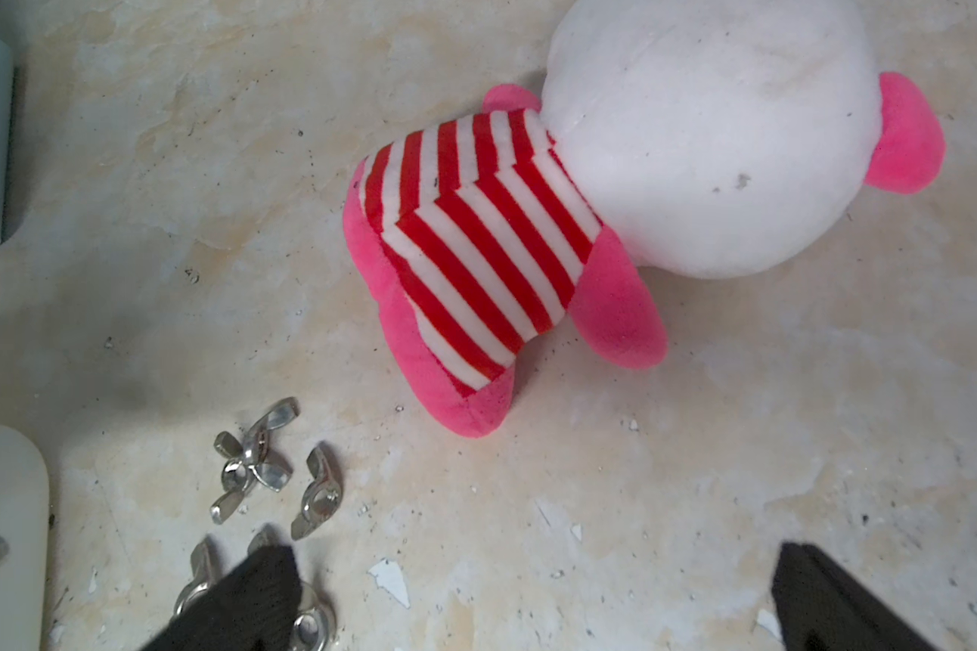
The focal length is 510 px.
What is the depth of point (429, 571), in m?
0.20
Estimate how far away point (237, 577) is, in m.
0.09
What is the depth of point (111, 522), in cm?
23.7
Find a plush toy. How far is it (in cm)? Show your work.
Position in the image: (718, 122)
Edges: (379, 318), (854, 5)
Size in pixels = sqrt((854 - 379)^2 + (318 - 5)^2) = 569 px
True size ≈ 16.8 cm
Distance = focal length * true size / size in pixels = 510 * 16.8 / 569 = 15.1 cm
